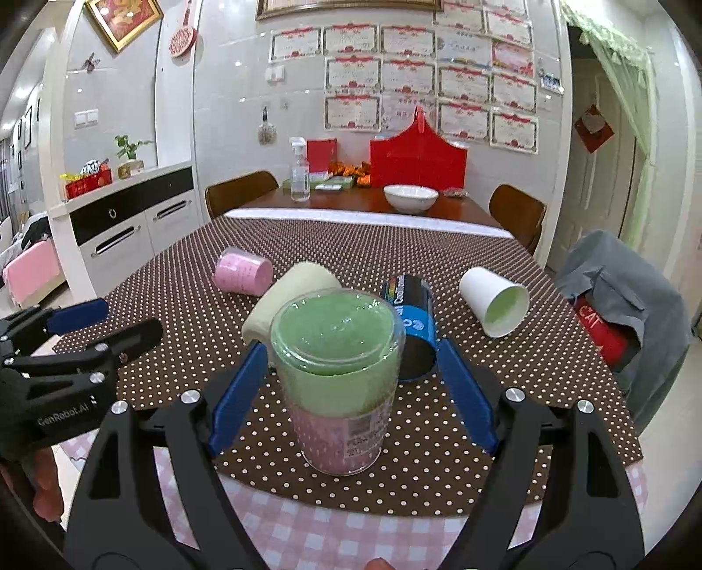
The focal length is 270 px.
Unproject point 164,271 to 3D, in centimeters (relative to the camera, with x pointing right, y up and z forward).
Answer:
(-36.7, -0.1, 43.7)

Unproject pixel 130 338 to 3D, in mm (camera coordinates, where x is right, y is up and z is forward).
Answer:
(-115, -35, 102)

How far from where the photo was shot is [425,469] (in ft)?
0.553

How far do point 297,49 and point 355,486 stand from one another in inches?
62.20

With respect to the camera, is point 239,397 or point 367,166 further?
point 367,166

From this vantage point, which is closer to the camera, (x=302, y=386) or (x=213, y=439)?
(x=213, y=439)

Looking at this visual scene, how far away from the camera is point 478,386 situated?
0.248ft

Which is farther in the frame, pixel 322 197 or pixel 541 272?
pixel 322 197

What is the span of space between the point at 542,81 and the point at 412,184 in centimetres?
99.1

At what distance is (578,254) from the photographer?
57.5cm

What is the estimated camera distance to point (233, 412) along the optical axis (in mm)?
71

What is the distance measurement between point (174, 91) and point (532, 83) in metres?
2.051

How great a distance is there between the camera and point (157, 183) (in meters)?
1.109

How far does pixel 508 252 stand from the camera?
21.28 inches

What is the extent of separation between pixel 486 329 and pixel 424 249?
264mm

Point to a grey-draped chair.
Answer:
(622,285)

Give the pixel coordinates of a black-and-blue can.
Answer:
(410, 325)

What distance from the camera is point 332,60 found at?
1.034m

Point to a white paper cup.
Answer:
[495,303]

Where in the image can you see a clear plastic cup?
(340,382)

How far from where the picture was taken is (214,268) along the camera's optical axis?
457 mm
